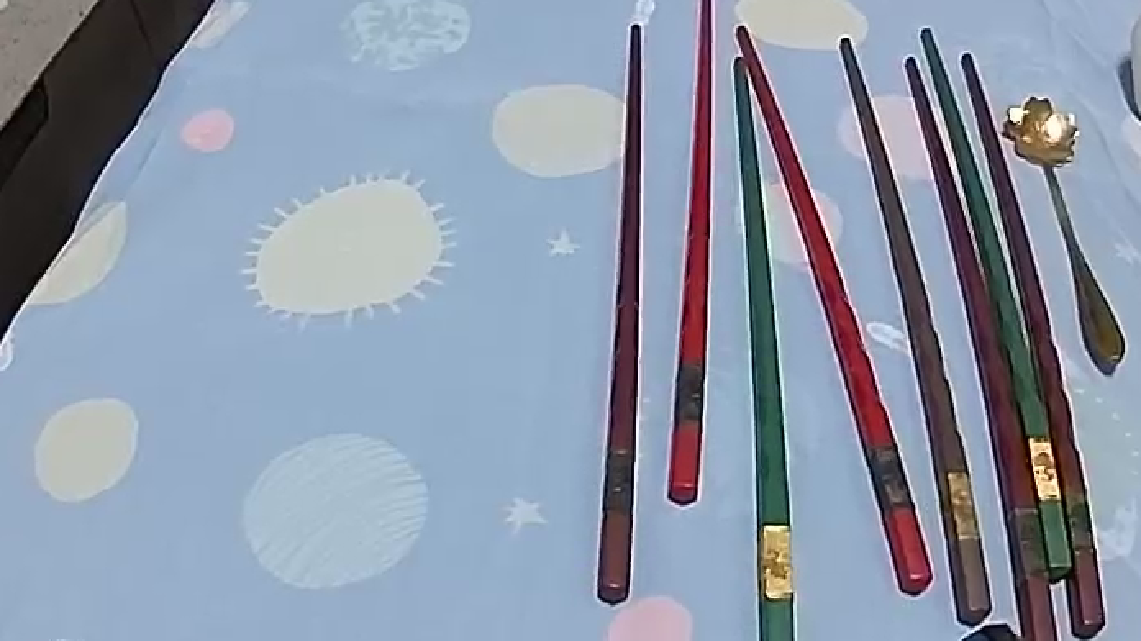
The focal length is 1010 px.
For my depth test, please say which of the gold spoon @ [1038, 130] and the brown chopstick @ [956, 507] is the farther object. gold spoon
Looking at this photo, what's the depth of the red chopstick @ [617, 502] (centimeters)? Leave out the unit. 24.6
